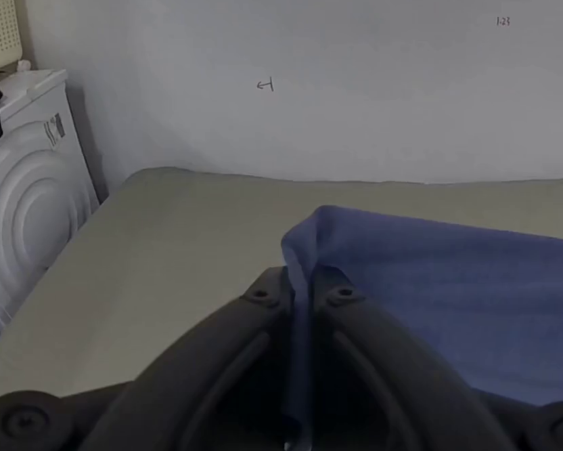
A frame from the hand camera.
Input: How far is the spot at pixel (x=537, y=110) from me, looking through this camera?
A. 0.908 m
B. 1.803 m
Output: A
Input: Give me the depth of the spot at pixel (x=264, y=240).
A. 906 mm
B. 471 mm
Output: A
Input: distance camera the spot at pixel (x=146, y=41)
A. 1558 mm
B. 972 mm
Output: B
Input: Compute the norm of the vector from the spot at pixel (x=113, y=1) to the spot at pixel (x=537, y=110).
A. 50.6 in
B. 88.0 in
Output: A
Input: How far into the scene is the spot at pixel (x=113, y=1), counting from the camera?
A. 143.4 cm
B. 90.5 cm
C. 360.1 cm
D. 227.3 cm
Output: B
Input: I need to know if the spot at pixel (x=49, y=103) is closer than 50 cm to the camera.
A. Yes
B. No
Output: B
